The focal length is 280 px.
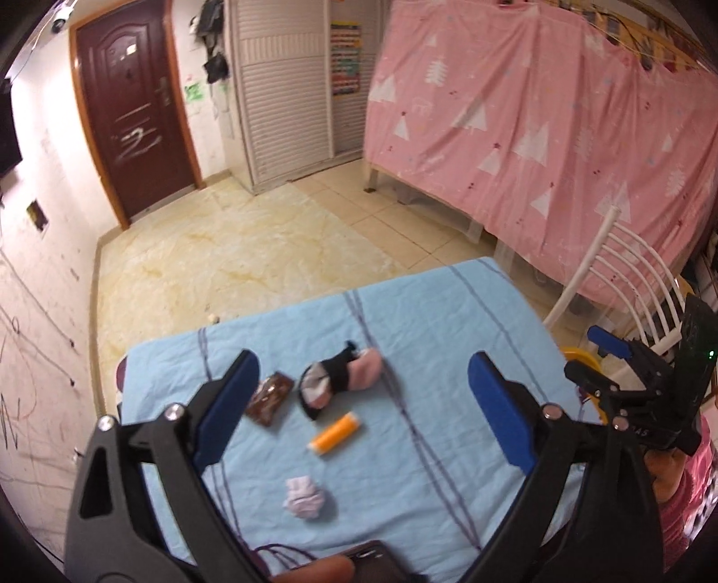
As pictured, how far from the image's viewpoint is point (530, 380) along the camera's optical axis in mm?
279

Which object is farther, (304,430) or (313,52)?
(313,52)

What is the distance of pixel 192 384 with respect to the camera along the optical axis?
264 mm

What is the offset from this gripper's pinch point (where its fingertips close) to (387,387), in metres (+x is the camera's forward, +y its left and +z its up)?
(0.150, -0.026, -0.077)

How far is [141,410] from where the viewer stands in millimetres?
226

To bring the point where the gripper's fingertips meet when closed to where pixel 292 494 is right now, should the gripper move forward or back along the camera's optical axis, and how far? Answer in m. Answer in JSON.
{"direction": "forward", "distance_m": 0.050}

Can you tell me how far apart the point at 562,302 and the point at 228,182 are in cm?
253.2

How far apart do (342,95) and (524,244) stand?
1834mm

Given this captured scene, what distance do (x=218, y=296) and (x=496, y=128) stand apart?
65.49 inches

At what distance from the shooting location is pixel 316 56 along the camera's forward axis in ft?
4.943

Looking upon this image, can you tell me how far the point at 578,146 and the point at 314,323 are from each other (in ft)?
4.396

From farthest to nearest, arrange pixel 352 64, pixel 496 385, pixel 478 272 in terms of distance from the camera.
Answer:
pixel 352 64, pixel 478 272, pixel 496 385

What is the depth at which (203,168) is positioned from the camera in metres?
2.052

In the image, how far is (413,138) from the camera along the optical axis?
145.1 cm

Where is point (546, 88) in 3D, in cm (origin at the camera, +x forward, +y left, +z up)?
(81.9, -84.1, 89.7)

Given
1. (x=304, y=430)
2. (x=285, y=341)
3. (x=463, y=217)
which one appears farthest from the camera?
(x=463, y=217)

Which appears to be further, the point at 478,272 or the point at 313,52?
the point at 313,52

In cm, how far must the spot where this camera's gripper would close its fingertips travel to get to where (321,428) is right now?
16.6

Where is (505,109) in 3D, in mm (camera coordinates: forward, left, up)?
(1023, -690, 849)

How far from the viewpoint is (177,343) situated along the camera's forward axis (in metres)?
0.299

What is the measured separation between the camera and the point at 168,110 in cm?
149.0

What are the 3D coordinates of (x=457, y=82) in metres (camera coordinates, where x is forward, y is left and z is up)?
(1.106, -0.492, 1.053)

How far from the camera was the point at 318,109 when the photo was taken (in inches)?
72.98

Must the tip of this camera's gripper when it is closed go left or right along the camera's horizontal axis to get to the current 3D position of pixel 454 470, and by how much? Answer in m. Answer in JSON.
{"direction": "right", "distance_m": 0.089}

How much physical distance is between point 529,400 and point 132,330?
5.614 ft

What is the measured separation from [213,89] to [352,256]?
174.6cm
